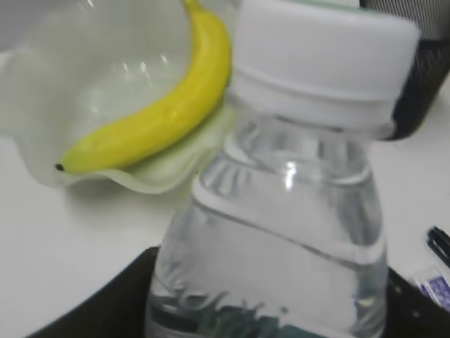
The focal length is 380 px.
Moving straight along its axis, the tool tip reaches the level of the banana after 173 millimetres.
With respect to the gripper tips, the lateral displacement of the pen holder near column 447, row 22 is 140 millimetres to the right.
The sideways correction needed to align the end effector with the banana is 88 millimetres to the left.
